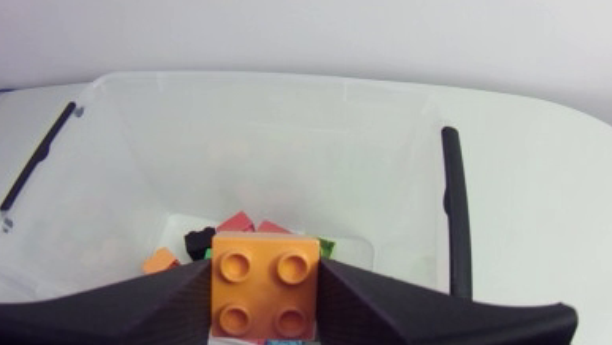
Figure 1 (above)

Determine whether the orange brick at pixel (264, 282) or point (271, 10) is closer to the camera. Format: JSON {"value": "orange brick at pixel (264, 282)"}
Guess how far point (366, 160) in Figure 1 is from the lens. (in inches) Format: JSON {"value_in": 10.9}
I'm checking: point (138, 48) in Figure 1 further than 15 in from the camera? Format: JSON {"value": true}
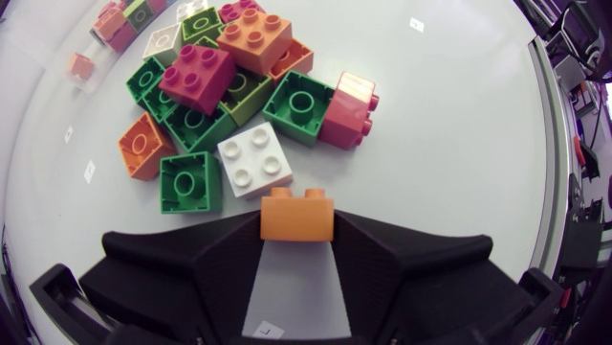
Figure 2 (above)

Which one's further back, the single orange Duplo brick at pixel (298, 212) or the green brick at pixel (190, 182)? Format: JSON {"value": "green brick"}
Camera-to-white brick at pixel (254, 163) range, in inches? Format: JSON {"value_in": 4.3}
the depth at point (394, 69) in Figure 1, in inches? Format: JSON {"value_in": 20.3}
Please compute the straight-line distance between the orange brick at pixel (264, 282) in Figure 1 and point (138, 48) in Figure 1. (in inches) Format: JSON {"value_in": 21.7}
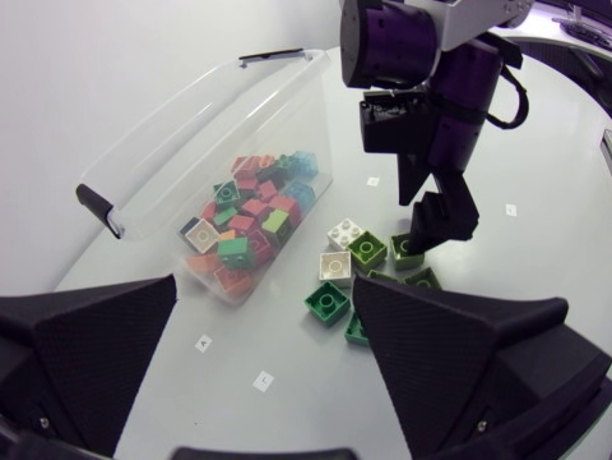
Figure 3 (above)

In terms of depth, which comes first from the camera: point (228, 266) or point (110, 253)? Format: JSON {"value": "point (228, 266)"}
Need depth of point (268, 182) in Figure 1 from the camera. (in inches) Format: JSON {"value_in": 12.5}
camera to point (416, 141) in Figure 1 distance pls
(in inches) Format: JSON {"value_in": 9.7}
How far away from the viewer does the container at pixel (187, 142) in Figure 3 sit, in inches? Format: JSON {"value_in": 13.7}
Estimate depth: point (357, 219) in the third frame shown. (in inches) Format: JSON {"value_in": 13.8}
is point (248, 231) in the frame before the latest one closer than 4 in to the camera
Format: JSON {"value": true}
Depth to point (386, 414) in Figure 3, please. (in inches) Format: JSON {"value_in": 8.1}
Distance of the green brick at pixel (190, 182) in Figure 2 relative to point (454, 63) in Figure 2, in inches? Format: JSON {"value_in": 9.3}
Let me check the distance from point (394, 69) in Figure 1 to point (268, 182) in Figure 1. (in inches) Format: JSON {"value_in": 12.1}
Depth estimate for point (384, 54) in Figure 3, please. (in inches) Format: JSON {"value_in": 5.9}
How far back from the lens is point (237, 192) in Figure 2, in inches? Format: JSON {"value_in": 4.1}
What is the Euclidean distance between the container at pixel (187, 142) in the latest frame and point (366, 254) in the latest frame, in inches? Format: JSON {"value_in": 10.4}
